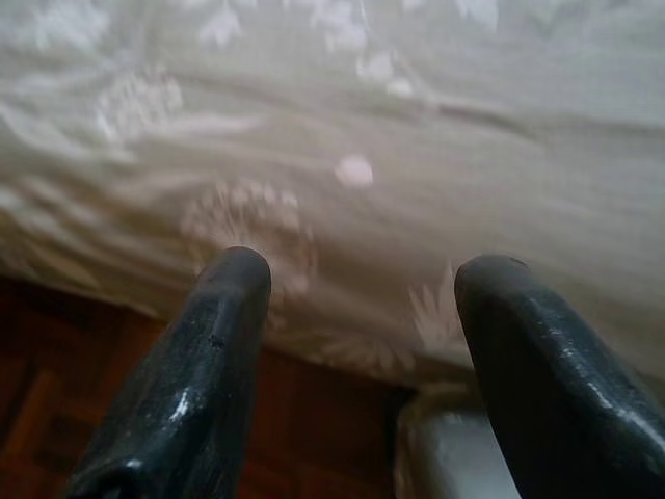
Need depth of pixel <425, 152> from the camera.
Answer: The depth is 9.6 in.
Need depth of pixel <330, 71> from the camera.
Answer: The depth is 10.3 in.
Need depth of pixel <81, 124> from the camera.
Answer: The depth is 10.4 in.
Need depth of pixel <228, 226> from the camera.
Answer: The depth is 10.0 in.
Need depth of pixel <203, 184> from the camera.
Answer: The depth is 9.9 in.
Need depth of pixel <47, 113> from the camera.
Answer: The depth is 10.5 in.
